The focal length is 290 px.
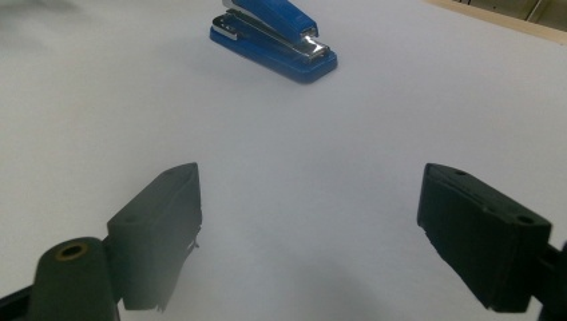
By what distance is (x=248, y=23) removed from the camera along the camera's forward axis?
268mm

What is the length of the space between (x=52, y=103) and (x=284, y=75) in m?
0.181

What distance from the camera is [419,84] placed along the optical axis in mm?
243

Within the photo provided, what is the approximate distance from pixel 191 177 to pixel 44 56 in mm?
282

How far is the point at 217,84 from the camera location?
0.786ft

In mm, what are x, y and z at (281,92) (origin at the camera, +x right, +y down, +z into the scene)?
(-1, -54, 233)

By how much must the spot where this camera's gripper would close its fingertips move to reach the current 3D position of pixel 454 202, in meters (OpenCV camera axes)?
(0.038, 0.005, -0.033)

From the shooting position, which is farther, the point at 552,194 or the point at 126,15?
the point at 126,15

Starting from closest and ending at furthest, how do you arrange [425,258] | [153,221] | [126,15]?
[153,221] < [425,258] < [126,15]

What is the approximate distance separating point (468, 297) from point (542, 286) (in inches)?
3.11

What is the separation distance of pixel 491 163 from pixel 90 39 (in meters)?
0.366

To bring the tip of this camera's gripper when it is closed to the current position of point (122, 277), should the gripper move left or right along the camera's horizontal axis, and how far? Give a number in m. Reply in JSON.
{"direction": "left", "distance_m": 0.045}

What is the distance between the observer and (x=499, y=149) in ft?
0.631

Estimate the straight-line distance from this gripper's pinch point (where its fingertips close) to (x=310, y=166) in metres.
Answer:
0.070

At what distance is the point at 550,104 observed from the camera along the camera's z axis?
0.225m

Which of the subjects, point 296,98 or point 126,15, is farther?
point 126,15

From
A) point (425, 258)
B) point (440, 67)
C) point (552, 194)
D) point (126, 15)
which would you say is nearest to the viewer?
point (425, 258)

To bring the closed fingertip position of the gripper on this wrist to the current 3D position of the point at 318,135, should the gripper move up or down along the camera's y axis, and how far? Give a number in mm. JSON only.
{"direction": "up", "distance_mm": 23}

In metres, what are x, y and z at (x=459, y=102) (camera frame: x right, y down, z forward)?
(0.139, -0.045, 0.227)

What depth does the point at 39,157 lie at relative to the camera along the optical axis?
18.4cm

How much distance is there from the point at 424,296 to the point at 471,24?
32.4cm

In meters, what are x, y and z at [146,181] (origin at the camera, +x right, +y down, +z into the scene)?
(-0.081, 0.013, 0.172)

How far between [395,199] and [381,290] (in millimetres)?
53

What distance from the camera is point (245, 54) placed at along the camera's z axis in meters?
0.267

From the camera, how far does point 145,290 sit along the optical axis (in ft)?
0.219

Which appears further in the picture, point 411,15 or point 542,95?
point 411,15

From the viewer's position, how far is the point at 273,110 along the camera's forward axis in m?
0.218
